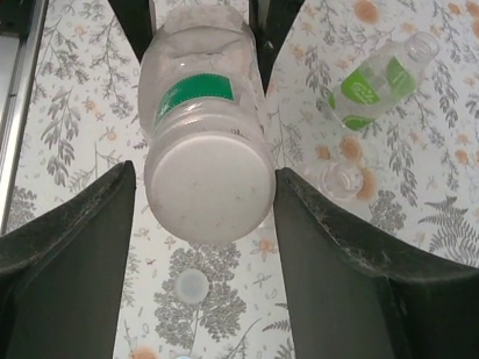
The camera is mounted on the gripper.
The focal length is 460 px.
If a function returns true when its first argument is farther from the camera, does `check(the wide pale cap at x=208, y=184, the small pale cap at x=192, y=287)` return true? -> No.
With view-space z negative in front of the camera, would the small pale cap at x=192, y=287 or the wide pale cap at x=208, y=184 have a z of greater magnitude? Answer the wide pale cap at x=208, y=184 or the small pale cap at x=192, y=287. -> The small pale cap.
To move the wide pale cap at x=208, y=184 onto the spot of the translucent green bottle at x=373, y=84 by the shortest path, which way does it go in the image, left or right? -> Right.
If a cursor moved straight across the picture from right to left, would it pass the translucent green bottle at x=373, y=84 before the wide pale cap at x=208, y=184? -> Yes.
